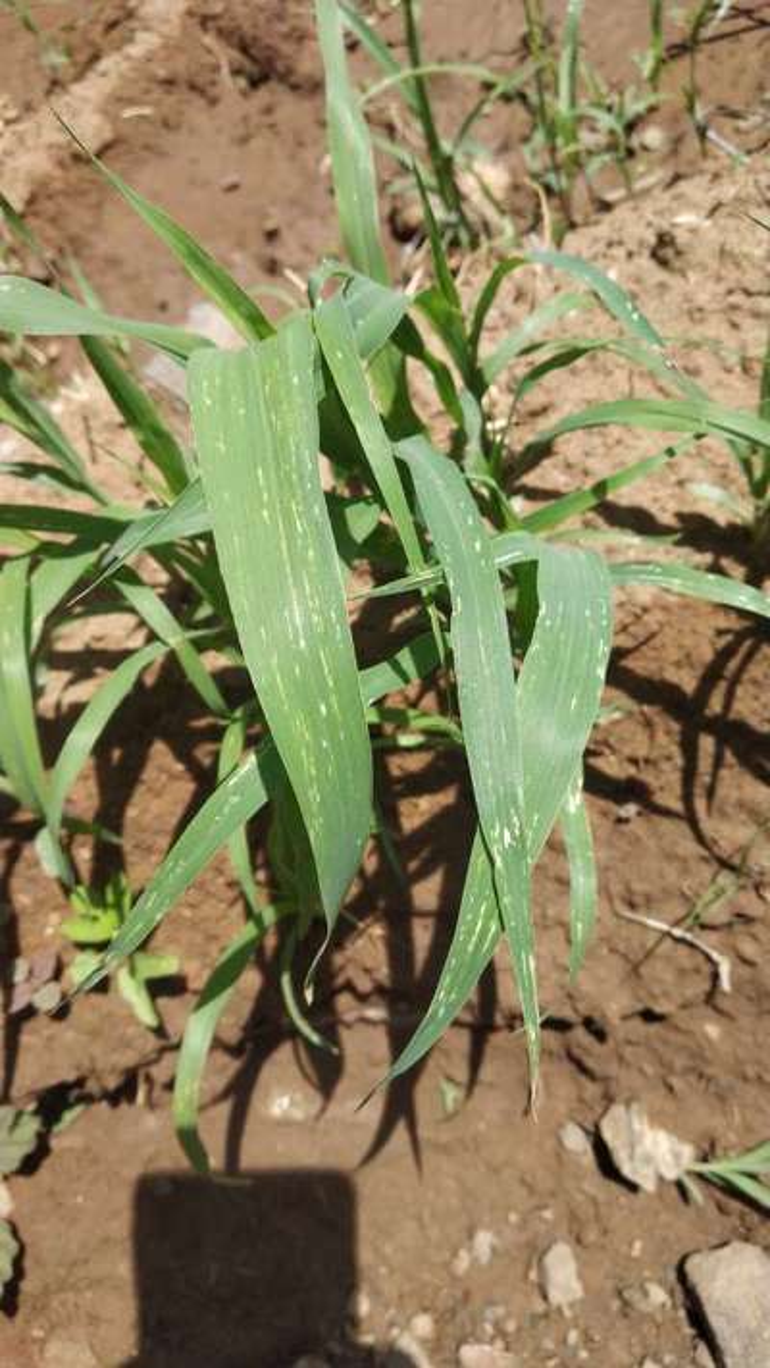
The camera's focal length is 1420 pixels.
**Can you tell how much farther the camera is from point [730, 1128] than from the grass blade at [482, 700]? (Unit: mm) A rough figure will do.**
149 millimetres

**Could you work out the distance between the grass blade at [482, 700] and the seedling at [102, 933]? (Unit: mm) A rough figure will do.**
251 millimetres

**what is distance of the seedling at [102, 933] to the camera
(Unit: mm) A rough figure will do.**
602 millimetres

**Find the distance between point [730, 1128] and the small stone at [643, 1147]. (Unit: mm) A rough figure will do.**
36 millimetres

